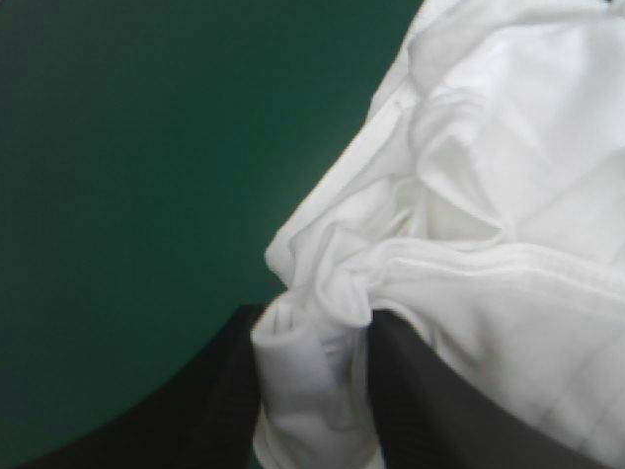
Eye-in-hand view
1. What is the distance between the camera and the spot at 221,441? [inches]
roughly 3.0 inches
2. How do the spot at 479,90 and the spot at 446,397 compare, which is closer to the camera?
the spot at 446,397
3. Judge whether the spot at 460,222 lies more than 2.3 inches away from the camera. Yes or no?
yes
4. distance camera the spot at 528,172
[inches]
roughly 5.6 inches
